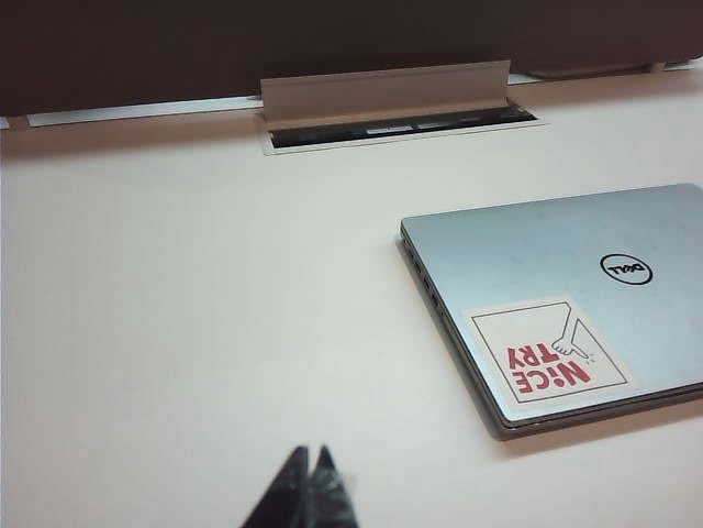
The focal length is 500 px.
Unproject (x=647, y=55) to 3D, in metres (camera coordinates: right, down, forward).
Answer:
(0.477, -0.349, 0.833)

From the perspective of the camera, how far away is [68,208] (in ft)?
1.667

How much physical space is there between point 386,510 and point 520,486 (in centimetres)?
7.9

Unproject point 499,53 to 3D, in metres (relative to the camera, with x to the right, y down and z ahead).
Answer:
(0.209, -0.320, 0.756)

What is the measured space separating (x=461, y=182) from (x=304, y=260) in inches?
8.73

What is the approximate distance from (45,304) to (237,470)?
0.743 feet

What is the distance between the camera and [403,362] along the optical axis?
0.359 metres

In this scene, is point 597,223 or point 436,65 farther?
point 436,65

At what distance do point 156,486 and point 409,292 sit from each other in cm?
23.0

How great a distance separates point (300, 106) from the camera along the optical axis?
690 millimetres

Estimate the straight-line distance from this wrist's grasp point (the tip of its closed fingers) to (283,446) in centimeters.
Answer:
22.6

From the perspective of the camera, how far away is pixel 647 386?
1.060 ft

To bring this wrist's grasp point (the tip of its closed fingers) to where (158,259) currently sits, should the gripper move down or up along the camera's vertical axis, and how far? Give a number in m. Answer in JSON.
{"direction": "up", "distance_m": 0.044}

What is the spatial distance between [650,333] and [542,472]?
0.459ft

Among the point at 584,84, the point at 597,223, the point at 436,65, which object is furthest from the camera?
the point at 584,84

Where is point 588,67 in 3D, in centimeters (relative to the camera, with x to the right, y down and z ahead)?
(37.1, -32.3, 81.9)

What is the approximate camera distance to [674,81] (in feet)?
2.774

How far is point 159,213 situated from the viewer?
0.504 meters

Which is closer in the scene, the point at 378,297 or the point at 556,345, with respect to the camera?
the point at 556,345

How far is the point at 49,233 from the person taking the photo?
47.3 cm

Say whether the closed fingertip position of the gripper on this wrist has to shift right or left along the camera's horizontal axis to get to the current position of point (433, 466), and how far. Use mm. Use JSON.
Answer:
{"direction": "right", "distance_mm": 52}

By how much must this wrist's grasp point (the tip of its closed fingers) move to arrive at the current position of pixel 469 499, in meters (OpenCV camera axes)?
(0.070, 0.094, 0.187)

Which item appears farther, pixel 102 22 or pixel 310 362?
pixel 102 22

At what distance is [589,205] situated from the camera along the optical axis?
49.1cm

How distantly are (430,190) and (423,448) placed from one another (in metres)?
0.313

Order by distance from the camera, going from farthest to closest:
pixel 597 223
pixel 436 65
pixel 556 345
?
pixel 436 65, pixel 597 223, pixel 556 345

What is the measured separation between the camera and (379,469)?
0.295 metres
